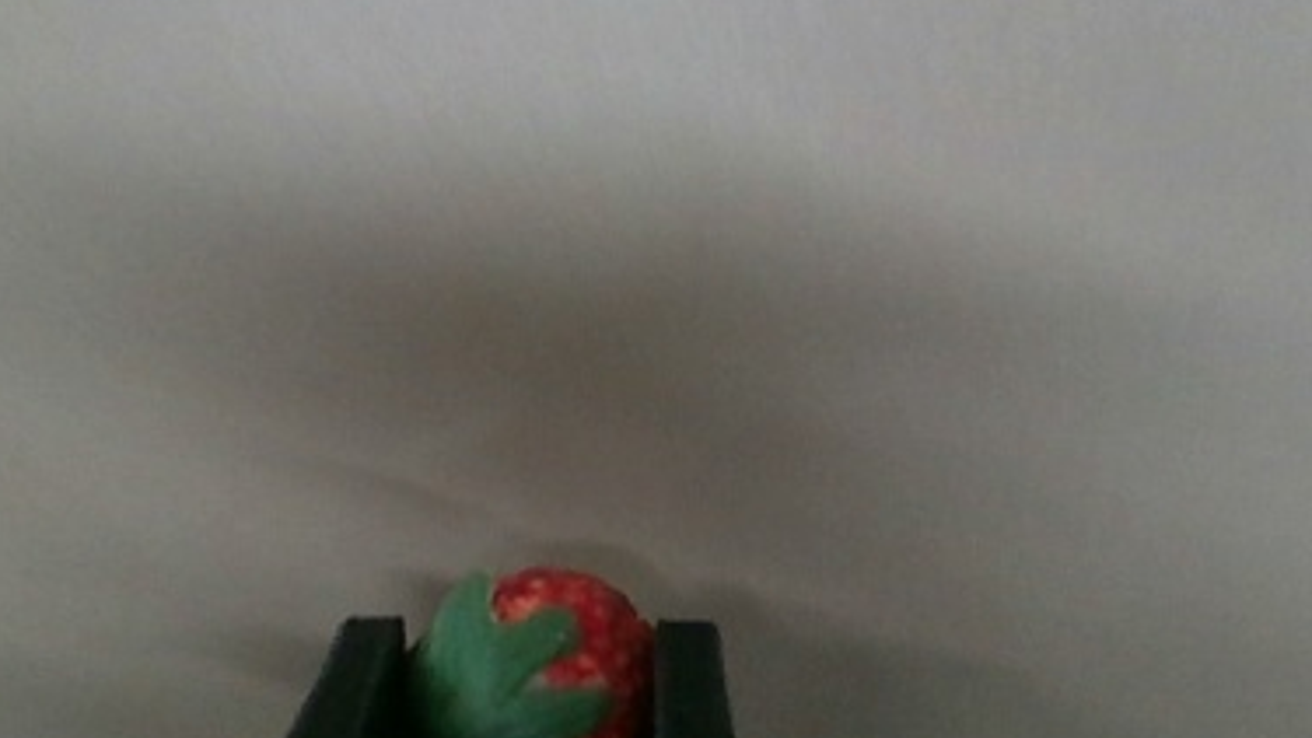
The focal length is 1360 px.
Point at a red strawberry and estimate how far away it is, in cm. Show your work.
Location: (554, 718)
Endpoints: (411, 715), (652, 715)
Size in pixels = 652 − 411 = 241 px
True size ≈ 2.6 cm
Depth = focal length × true size / size in pixels = 1360 × 2.6 / 241 = 14.7 cm
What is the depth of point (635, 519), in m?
0.178
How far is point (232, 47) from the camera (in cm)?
16.9
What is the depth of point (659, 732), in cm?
13.6
